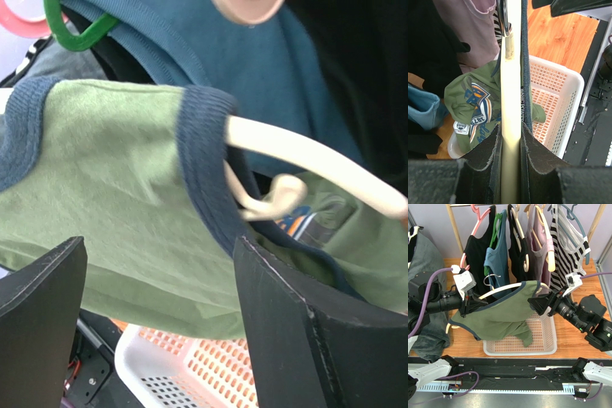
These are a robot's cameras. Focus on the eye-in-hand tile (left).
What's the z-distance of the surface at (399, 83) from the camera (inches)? Roughly 11.7 in.
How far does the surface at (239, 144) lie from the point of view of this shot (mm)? Roughly 130 mm.
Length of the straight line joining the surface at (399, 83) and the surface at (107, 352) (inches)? Roughly 21.3 in in a straight line.
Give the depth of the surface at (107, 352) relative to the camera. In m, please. 0.587 m, roughly.
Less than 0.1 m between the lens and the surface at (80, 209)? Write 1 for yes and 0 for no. 0
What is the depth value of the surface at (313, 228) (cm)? 37.4 cm from the camera.
